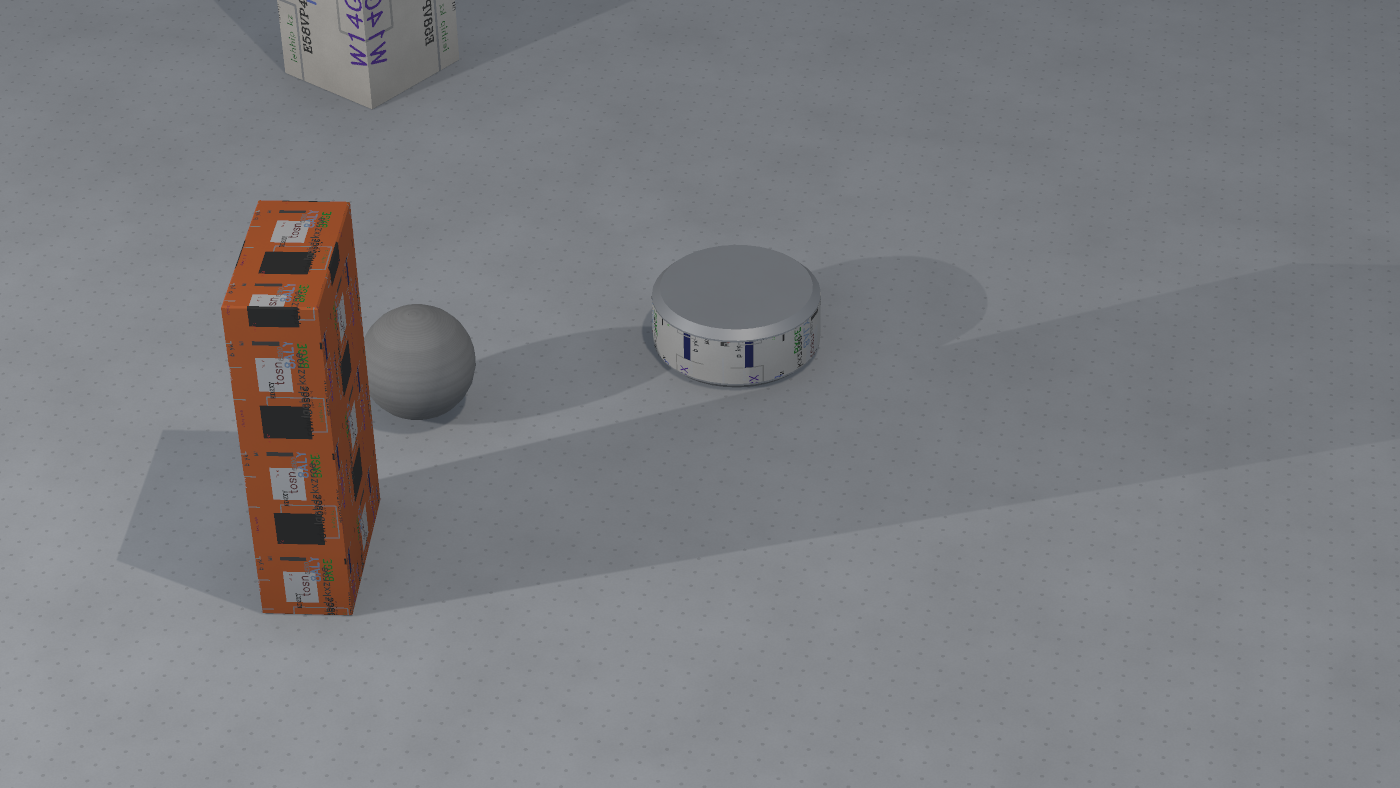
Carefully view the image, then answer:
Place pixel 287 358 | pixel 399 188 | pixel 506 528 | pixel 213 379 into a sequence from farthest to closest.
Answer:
pixel 399 188
pixel 213 379
pixel 506 528
pixel 287 358

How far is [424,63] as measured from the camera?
1.653 meters

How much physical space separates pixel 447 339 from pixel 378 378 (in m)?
0.038

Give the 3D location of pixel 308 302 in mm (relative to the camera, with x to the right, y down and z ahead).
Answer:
(-163, -38, 1168)

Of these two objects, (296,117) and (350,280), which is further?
(296,117)

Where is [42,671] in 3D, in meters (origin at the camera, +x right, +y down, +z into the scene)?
(-0.289, 0.122, 1.234)

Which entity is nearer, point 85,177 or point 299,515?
point 299,515

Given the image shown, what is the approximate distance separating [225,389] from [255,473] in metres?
0.198

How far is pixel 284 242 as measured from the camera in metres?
1.206

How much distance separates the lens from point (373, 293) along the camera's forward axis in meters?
1.475

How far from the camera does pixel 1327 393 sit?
1390 millimetres

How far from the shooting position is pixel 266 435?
3.952ft

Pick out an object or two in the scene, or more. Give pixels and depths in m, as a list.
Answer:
- can (736,315): 1.391 m

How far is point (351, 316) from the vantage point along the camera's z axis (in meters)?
1.243

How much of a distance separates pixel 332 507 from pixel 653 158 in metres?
0.422

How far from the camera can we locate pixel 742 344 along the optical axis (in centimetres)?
138.1

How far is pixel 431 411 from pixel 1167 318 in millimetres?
383

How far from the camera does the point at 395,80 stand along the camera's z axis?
1638mm
